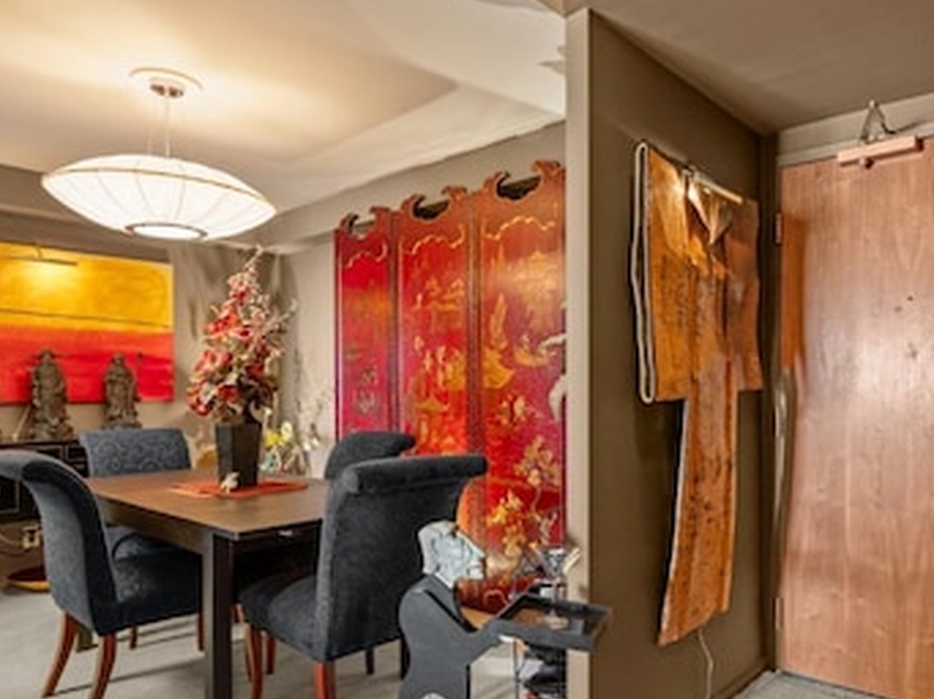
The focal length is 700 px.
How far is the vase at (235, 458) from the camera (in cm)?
290.4
